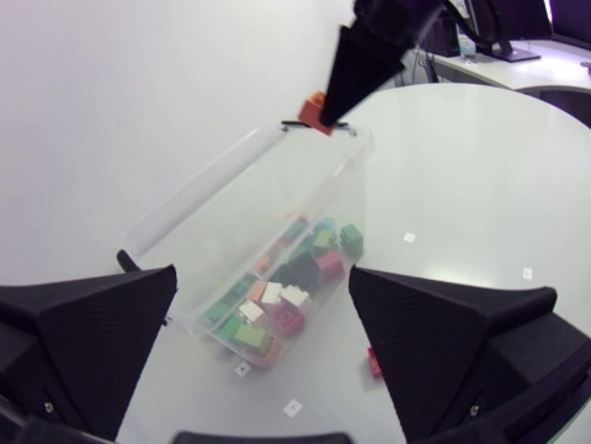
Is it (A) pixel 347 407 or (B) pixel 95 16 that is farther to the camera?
(B) pixel 95 16

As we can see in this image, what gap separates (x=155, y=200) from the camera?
0.557 m

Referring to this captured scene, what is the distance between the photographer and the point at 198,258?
35.5 centimetres

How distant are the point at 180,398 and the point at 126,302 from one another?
0.326 meters

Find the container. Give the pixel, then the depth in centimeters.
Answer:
(248,211), 40.3 centimeters

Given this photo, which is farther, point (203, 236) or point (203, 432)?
point (203, 236)

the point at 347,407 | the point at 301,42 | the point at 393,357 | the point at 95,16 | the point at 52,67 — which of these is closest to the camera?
the point at 393,357

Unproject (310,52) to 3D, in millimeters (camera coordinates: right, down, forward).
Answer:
(65, -556, 803)

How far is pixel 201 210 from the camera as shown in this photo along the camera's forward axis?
0.348 m

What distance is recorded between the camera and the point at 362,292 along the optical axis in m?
0.100

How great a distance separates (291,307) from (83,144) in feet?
1.546

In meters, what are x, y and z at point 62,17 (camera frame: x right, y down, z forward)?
(-0.417, -0.372, 0.267)

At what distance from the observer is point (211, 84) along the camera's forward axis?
58.0cm

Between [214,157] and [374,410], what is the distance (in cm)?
61.1

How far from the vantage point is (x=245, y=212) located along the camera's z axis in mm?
400

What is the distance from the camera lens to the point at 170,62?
48.6 centimetres

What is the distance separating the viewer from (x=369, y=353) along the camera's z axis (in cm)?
26.9

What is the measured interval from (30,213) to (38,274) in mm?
128
